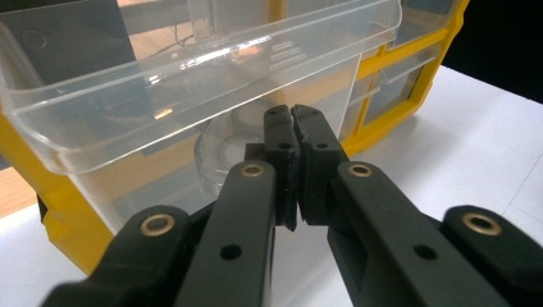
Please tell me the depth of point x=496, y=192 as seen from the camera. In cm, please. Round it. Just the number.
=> 29
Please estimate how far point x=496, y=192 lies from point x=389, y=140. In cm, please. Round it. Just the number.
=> 12
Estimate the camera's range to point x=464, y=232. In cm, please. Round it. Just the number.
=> 6
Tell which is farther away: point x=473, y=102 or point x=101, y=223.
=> point x=473, y=102
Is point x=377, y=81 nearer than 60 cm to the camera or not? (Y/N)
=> Y.
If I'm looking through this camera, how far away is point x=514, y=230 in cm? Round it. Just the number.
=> 6
